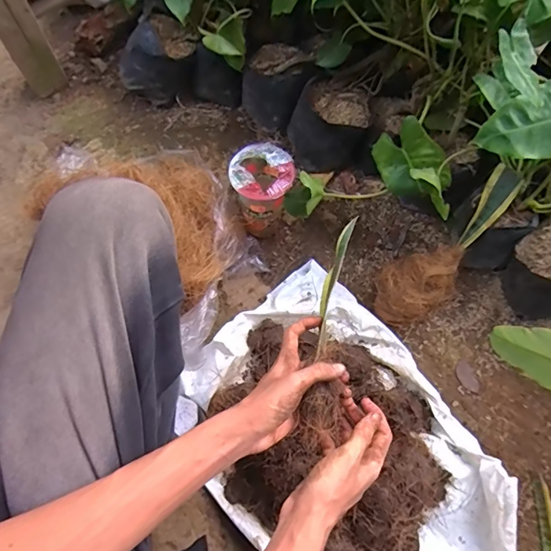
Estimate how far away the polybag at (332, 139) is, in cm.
75.5
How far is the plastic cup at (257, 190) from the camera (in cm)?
68.6
